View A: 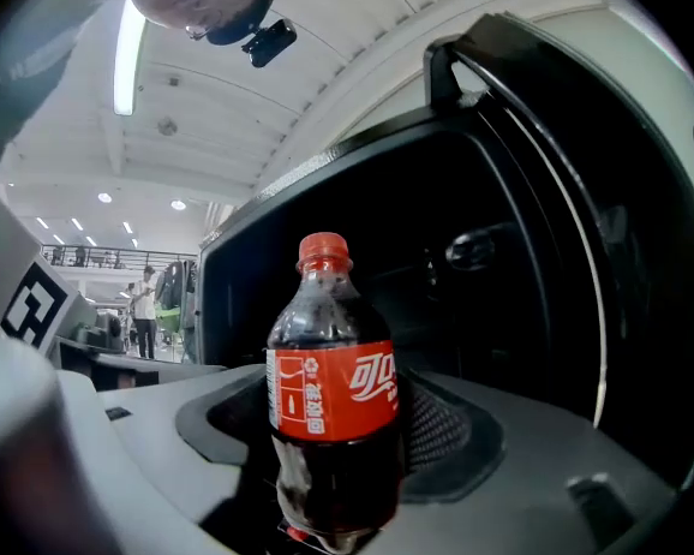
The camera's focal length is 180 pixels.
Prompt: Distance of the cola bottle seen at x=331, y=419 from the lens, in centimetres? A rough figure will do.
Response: 6 cm

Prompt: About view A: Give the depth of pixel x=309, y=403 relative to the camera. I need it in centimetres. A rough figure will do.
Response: 6 cm

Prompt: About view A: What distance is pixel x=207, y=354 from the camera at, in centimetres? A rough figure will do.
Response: 19 cm

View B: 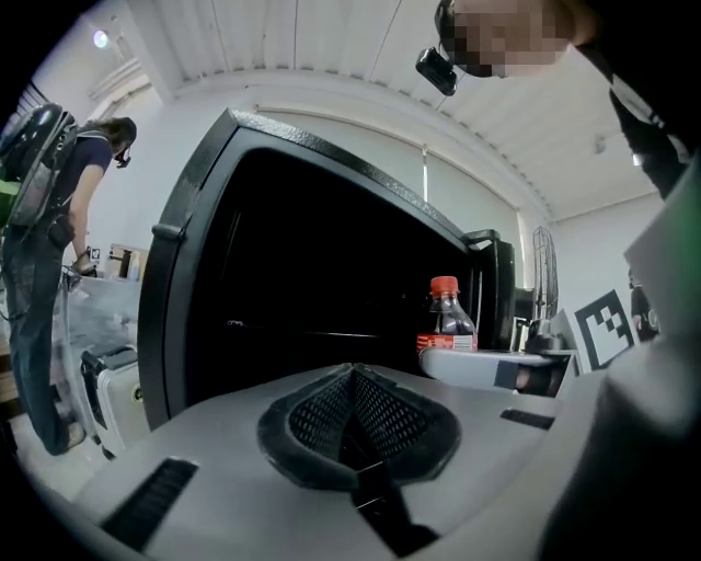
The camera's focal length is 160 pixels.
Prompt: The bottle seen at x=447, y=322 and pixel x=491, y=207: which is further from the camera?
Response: Pixel x=491, y=207

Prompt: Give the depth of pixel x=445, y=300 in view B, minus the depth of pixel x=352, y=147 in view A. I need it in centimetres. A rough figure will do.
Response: 3 cm

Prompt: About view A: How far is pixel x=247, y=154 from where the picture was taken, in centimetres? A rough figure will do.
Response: 183 cm

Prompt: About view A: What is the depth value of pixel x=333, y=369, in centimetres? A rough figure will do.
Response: 6 cm

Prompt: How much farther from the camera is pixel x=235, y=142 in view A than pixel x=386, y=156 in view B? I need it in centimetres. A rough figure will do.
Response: 35 cm

